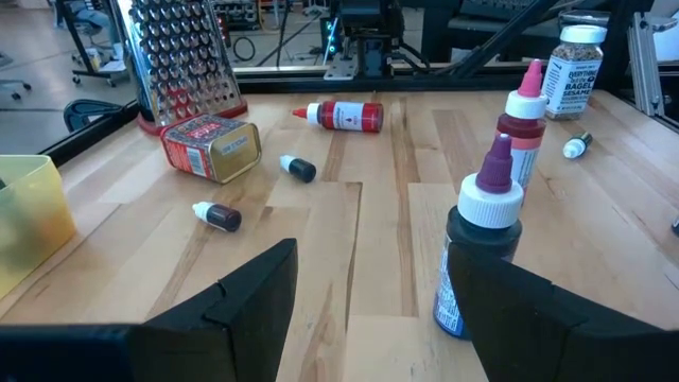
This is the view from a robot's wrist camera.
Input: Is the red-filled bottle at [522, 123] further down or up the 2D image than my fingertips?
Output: In the 2D image, the red-filled bottle at [522, 123] appears further up.
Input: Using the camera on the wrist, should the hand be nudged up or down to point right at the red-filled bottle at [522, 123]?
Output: In image space, the end effector points at the red-filled bottle at [522, 123] after moving up.
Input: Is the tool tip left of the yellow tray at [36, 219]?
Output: Nope
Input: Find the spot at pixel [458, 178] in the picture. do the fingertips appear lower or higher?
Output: In the picture, the fingertips appear lower than the spot at pixel [458, 178].
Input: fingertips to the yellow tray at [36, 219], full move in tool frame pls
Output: The hand-frame displacement from the fingertips to the yellow tray at [36, 219] is 24.4 cm left, 5.1 cm down and 13.9 cm forward.
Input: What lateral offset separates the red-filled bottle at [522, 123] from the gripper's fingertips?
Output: Centering the tool tip on the red-filled bottle at [522, 123] calls for a sideways translation of 12.4 cm right.
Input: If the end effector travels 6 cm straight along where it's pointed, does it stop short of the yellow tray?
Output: Yep
